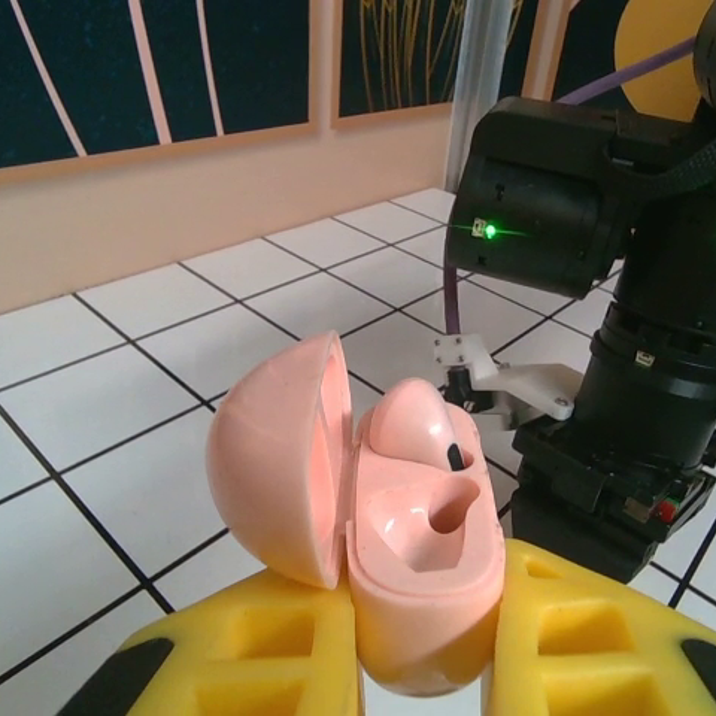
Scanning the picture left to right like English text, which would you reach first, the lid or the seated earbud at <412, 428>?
The lid.
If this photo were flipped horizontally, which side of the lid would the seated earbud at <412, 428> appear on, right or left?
Left.
